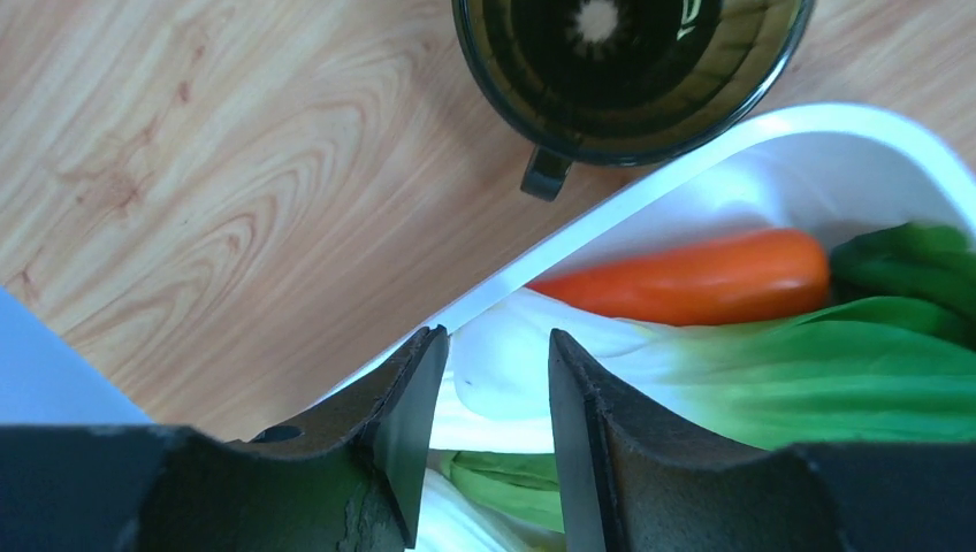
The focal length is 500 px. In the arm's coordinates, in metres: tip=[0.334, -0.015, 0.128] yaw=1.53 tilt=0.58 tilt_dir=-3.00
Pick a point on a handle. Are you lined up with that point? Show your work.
Handle: pixel (547, 169)
Where the gripper would land: (503, 298)
Error right in the image ≈ 0.013 m
Error up in the image ≈ 0.046 m
Image right, in the arm's axes = (cos(yaw), sin(yaw)) = (cos(1.53), sin(1.53)) = (0.041, 0.999)
Image up, in the arm's axes = (-sin(yaw), cos(yaw)) = (-0.999, 0.041)
Move = error right · image right + error up · image up = 0.013 · (0.041, 0.999) + 0.046 · (-0.999, 0.041) = (-0.045, 0.015) m
Target = tip + move = (0.334, -0.015) + (-0.045, 0.015) = (0.289, 0.000) m
Length of the move = √((-0.045)² + 0.015²) = 0.047 m
Lined up (within 0.02 m)? 0.047 ≥ 0.02, so no
